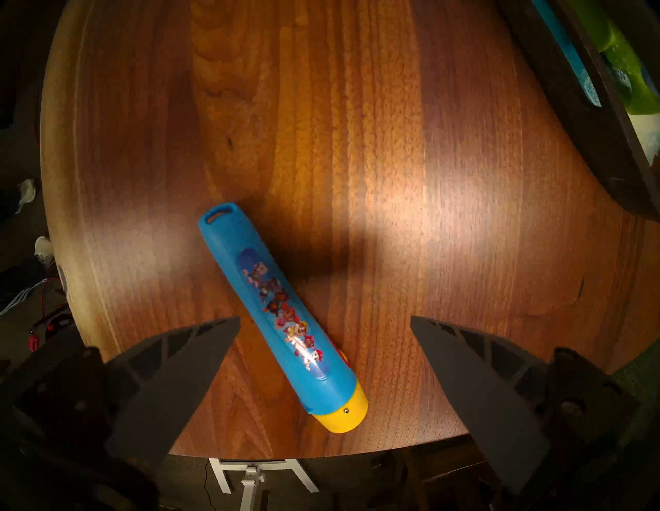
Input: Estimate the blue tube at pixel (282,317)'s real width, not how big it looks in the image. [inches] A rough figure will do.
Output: 1 in
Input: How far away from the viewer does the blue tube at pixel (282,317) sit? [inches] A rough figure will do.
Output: 5 in
